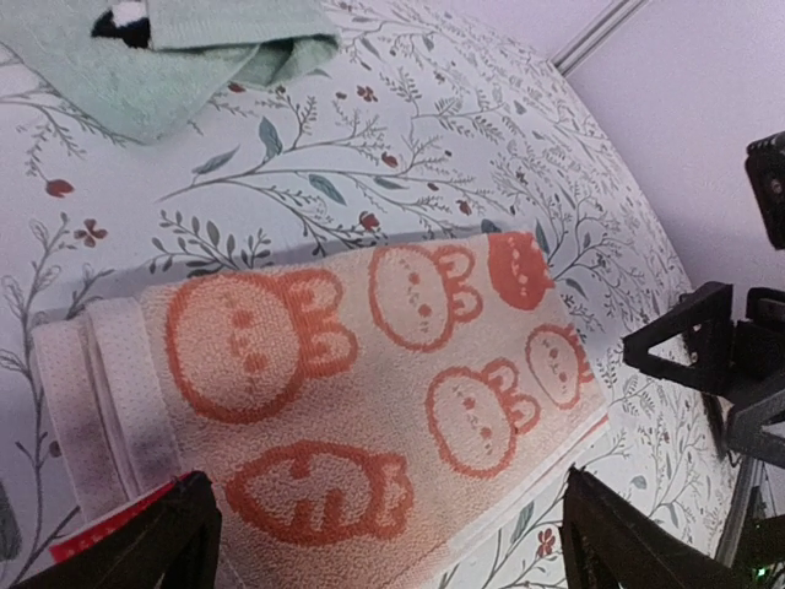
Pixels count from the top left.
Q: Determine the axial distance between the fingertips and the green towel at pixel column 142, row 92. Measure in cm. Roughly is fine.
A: 11cm
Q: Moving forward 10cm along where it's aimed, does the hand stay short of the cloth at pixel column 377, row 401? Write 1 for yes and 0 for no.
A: 0
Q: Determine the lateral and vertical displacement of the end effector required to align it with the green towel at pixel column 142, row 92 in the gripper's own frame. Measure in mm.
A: Left: 113mm, then up: 101mm
